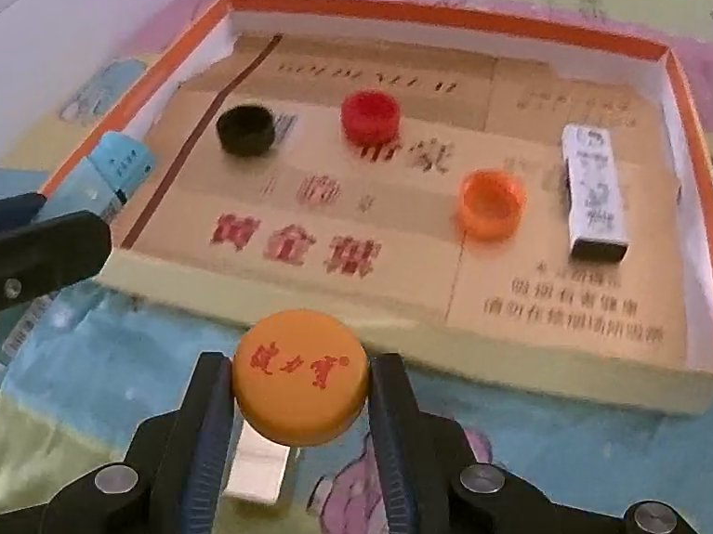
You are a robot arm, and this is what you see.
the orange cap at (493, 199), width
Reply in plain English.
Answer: It's about 0.029 metres across.
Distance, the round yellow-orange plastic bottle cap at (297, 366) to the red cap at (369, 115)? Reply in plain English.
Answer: Straight line: 0.195 metres.
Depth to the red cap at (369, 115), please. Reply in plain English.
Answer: 0.290 metres or so.
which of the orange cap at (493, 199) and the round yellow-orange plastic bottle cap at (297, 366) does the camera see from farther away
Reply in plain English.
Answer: the orange cap
